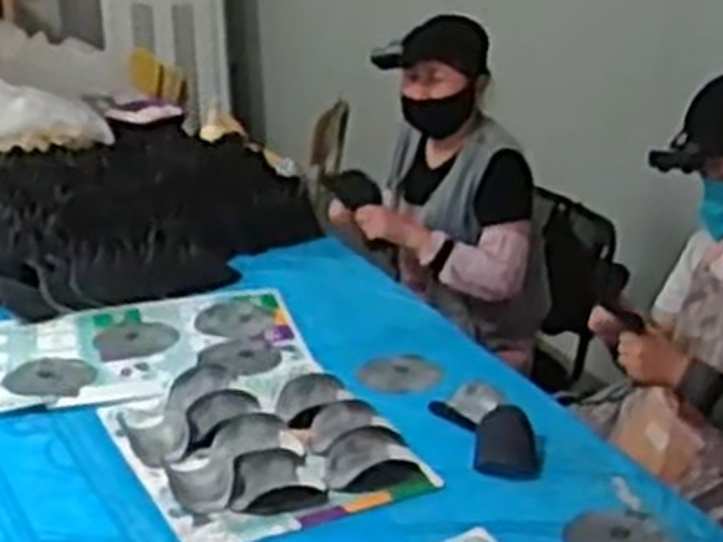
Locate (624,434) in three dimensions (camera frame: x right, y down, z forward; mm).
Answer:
(506, 315, 2375)

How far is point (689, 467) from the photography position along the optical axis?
7.091 feet

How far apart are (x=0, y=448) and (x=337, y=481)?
0.54 metres

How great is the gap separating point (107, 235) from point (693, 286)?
114.5 centimetres

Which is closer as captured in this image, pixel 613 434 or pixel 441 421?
pixel 441 421

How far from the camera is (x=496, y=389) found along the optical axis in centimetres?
207.2

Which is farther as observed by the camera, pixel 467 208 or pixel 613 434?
pixel 467 208

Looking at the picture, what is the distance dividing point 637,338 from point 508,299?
1.811 ft

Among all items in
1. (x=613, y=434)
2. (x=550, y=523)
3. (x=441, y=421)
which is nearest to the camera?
(x=550, y=523)

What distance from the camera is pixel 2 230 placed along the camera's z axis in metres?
2.65

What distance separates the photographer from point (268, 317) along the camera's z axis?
248.2cm

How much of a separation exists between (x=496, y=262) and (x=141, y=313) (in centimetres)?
72.5

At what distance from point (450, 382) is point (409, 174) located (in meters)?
0.75

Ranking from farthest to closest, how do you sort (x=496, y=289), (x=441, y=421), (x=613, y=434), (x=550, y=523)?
(x=496, y=289)
(x=613, y=434)
(x=441, y=421)
(x=550, y=523)

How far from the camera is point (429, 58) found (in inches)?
104.15

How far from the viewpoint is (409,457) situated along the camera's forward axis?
1922mm

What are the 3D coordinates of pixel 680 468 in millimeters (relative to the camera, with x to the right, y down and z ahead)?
(570, 353, 2191)

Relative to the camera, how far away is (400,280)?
2.77m

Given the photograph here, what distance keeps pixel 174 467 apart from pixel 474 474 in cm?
45.4

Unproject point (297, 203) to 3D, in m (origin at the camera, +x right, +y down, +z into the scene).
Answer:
(-0.144, -0.154, 2.939)

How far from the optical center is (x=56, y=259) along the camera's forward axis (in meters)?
2.52

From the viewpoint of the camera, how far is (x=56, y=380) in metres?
2.27
